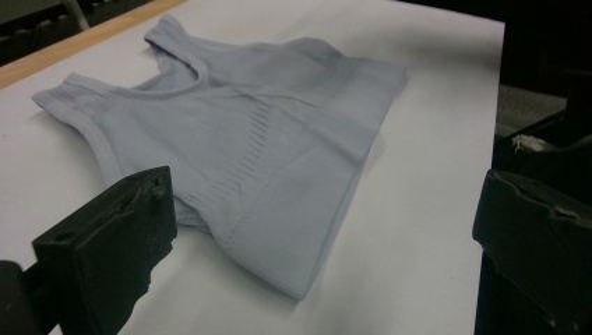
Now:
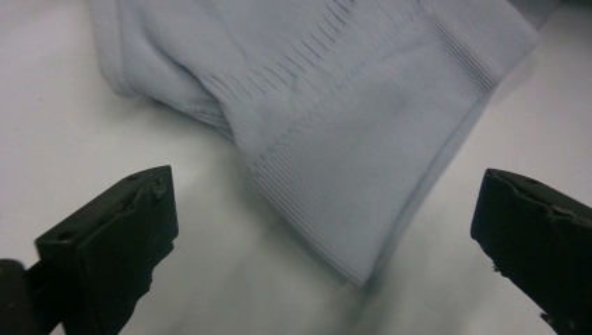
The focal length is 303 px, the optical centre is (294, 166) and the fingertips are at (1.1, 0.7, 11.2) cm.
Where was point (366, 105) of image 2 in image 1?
[285, 192]
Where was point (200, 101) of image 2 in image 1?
[183, 212]
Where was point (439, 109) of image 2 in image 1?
[331, 183]
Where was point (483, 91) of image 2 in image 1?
[356, 166]
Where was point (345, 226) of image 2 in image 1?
[287, 266]
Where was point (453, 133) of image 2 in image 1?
[344, 195]
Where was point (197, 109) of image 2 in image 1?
[181, 217]
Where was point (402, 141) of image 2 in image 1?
[312, 208]
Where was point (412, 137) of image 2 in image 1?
[318, 204]
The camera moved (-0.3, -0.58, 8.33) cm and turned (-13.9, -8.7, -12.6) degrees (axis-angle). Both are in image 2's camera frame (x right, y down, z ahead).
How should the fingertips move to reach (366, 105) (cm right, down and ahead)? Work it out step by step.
Match in image 1: (285, 192)
Lens distortion: small
With the camera's turn undone = (285, 192) rotated by (13.9, 8.7, 12.6) degrees = (334, 121)
Disparity in x = 334 − 366 = -32 px
Pixels from centre = 334 − 294 = 40 px
Depth = (focal length × move right − pixels from centre × move ahead) / disparity = (303 × (-0.3) − 40 × 8.33) / (-32) = (-90.9 − 333.2) / (-32) = -424.1 / (-32) = 13.3 cm
Right of the camera = (x − centre x) × depth / focal length = (366 − 294) × 13.3 / 303 = 3.2 cm
Down from the camera = (y − centre y) × depth / focal length = (105 − 166) × 13.3 / 303 = -2.7 cm
Offset = (right, down, depth) − fingertips = (3.2, -2.7, 13.3) − (1.1, 0.7, 11.2) = (2.1, -3.4, 2.1) cm
Between the fingers? no
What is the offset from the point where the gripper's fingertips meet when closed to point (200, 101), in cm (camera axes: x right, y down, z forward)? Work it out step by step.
Match in image 1: (183, 212)
Lens distortion: small
With the camera's turn undone = (183, 212) rotated by (13.9, 8.7, 12.6) degrees = (233, 119)
Disparity in x = 233 − 200 = 33 px
Pixels from centre = 233 − 294 = -61 px
Depth = (focal length × move right − pixels from centre × move ahead) / disparity = (303 × (-0.3) − (-61) × 8.33) / 33 = (-90.9 − (-508.13)) / 33 = 417.23 / 33 = 12.6 cm
Right of the camera = (x − centre x) × depth / focal length = (200 − 294) × 12.6 / 303 = -3.9 cm
Down from the camera = (y − centre y) × depth / focal length = (101 − 166) × 12.6 / 303 = -2.7 cm
Offset = (right, down, depth) − fingertips = (-3.9, -2.7, 12.6) − (1.1, 0.7, 11.2) = (-5.0, -3.4, 1.4) cm
Between the fingers? no
